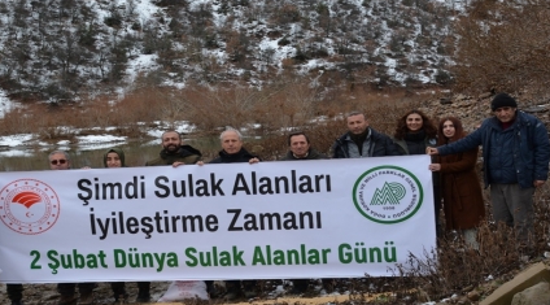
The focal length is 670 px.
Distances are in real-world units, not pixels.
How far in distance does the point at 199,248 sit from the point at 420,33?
70.3m

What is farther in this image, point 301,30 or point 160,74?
point 301,30

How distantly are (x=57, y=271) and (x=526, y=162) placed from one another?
4714 millimetres

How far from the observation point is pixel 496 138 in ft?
20.3

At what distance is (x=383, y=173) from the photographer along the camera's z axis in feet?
21.1

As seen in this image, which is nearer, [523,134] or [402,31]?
[523,134]

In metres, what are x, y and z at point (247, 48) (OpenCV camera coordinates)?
(-2.82, -10.39, 67.22)

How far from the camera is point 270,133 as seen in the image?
2863 cm

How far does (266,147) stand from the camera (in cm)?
1827

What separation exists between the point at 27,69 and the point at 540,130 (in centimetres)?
5960

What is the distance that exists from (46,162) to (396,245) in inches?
890

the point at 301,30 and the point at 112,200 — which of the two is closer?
the point at 112,200

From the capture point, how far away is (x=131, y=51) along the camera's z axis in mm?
66201

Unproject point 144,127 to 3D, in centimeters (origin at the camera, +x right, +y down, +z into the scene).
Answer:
(-717, -136, 3642)

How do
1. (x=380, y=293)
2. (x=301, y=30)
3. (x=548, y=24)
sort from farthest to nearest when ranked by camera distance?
(x=301, y=30) → (x=548, y=24) → (x=380, y=293)

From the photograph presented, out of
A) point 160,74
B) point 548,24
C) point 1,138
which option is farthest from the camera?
point 160,74

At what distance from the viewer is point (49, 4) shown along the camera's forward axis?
72.2 m

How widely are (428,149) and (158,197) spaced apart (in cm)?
269

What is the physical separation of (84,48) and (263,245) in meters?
62.5

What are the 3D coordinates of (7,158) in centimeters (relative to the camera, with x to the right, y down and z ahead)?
(-1179, 28, 2874)

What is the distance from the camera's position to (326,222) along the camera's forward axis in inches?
257

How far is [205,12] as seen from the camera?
76310mm

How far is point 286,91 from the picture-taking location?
38467 millimetres
